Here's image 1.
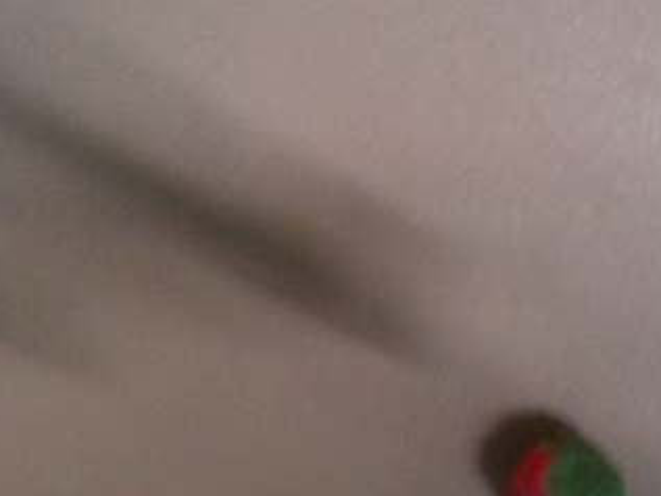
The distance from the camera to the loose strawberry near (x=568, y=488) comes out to 20.9 cm.
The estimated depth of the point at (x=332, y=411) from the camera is 23.1 cm.
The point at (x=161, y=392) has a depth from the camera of 23.1 cm.
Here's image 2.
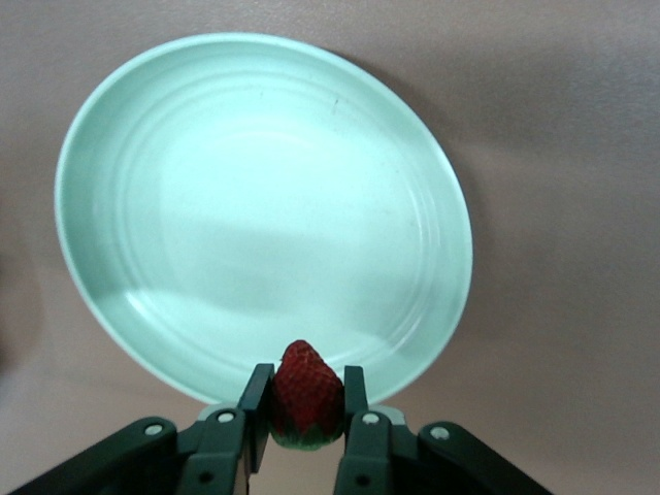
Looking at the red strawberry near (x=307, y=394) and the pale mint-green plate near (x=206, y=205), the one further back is the pale mint-green plate.
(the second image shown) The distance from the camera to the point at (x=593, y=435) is 23.9 cm.
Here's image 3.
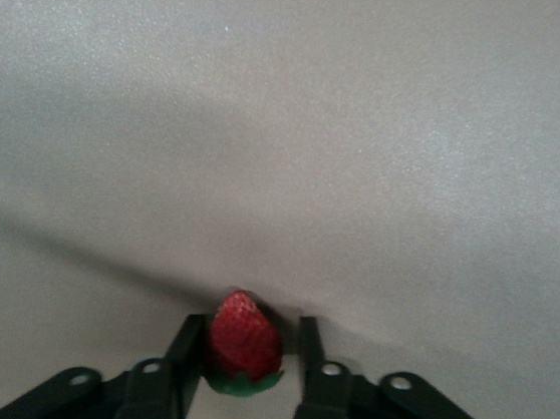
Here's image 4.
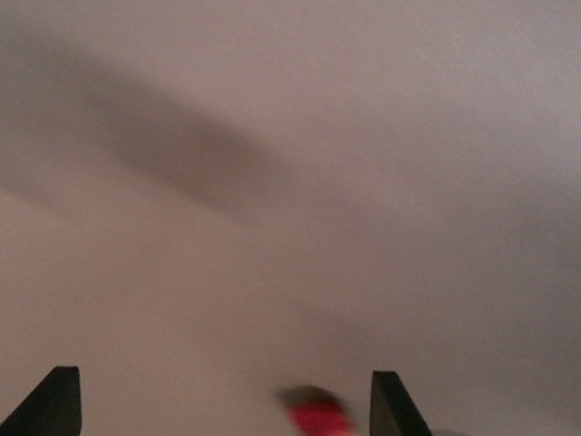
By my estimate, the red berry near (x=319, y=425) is 30.4 cm from the camera.
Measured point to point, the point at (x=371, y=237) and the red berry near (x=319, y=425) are 12.5 cm apart.
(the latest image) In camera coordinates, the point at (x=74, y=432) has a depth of 14.4 cm.
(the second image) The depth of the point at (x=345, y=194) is 19.0 cm.
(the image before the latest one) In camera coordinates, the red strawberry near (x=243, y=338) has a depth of 14.0 cm.
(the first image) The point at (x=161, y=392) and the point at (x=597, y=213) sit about 12.9 cm from each other.
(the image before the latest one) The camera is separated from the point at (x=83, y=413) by 10.3 cm.
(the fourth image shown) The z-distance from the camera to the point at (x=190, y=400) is 31.4 cm.
